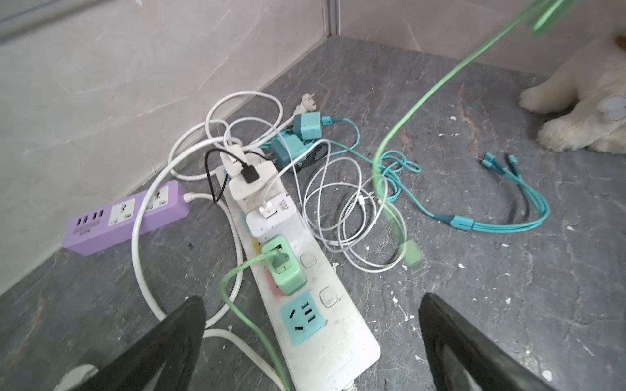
Query: Identify which of the seated plug and the black connector is farther from the gripper's fingertips.
Result: The black connector.
Query: would moving the purple strip left put more distance between it and the gripper? (Y/N)
Result: Y.
Query: Does moving the purple strip to where the seated plug is mean moving it farther from the camera or closer to the camera?
Result: Closer.
